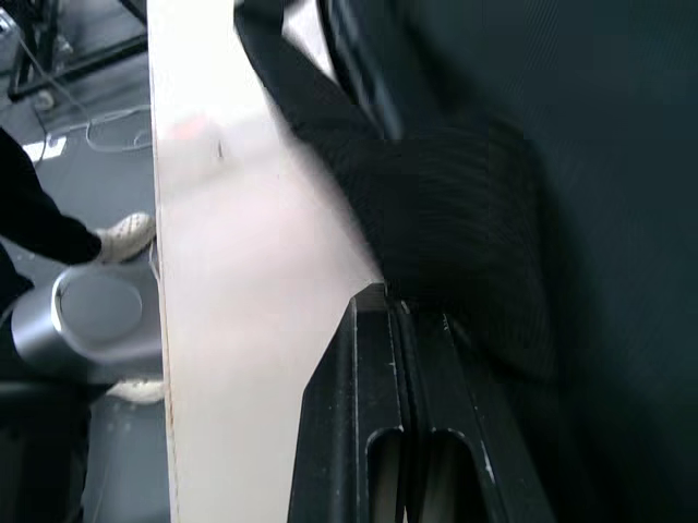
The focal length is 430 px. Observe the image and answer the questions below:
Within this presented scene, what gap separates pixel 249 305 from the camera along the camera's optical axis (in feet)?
0.547

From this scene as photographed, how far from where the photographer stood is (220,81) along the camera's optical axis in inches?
9.60

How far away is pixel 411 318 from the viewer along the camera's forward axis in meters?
0.073

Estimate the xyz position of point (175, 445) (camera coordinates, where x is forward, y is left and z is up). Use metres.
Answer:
(0.147, 0.060, -0.064)

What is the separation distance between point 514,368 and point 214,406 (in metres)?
0.110

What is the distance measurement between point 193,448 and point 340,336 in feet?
0.335

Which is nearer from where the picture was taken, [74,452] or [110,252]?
[74,452]

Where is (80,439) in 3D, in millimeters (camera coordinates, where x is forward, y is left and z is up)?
(277, 174, -117)

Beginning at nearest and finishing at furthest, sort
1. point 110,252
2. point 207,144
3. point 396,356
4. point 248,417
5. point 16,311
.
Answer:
point 396,356 → point 248,417 → point 207,144 → point 16,311 → point 110,252

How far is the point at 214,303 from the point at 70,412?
18.8 cm

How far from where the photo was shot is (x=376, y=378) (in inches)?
2.50

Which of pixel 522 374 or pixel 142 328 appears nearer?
pixel 522 374

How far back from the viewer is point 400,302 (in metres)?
0.076

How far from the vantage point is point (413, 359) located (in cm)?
6.7

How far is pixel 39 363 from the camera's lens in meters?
0.285

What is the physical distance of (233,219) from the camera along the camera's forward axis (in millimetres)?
190

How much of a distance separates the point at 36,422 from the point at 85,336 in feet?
0.189

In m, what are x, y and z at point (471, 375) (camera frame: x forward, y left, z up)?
(0.065, -0.019, -0.018)

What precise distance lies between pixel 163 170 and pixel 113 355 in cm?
15.9

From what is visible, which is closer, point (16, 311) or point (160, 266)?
point (160, 266)

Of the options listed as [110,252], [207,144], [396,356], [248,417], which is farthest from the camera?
[110,252]

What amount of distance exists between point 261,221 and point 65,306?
0.196 m

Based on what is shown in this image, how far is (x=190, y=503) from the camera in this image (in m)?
0.138
